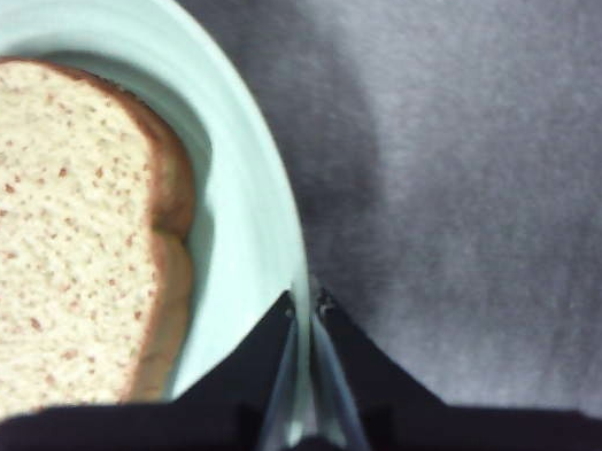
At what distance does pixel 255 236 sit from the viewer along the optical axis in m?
0.15

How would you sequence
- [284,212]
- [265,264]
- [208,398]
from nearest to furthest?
[208,398] → [284,212] → [265,264]

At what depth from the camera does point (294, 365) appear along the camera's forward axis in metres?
0.11

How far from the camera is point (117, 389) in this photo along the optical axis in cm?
14.8

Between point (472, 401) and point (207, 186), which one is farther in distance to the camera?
point (207, 186)

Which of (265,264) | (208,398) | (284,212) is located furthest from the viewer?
(265,264)

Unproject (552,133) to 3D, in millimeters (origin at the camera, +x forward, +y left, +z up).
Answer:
(129, -63, 23)

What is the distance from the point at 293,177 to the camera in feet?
0.51

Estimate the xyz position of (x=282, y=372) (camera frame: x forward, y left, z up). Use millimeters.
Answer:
(94, 3, -26)

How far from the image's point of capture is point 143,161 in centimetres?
14.7

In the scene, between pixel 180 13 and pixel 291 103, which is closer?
pixel 180 13

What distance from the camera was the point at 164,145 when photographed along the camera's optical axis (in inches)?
5.89

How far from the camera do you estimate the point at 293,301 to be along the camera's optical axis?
123 mm

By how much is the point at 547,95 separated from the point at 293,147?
70 millimetres

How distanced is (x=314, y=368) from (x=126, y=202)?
0.243ft

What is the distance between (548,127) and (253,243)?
8.4 cm

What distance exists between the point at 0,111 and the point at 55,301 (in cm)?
6.3

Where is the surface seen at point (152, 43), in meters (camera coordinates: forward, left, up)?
(0.152, 0.044, 0.054)

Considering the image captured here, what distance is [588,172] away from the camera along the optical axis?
126 mm

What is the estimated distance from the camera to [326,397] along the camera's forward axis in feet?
0.33

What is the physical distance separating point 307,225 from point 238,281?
0.03 m

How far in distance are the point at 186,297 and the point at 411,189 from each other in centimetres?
7.5
